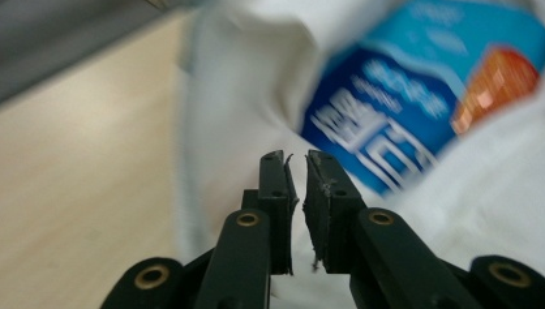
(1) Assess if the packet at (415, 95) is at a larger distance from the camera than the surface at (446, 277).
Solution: Yes.
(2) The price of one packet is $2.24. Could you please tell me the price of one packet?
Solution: $2.24
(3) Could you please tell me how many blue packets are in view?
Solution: One
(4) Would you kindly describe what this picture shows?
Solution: A black two-fingered gripper points towards a blurry blue packet with white lettering and an orange-brown picture, lying on white material beside a pale tan surface.
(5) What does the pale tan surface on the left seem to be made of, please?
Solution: It looks like wood
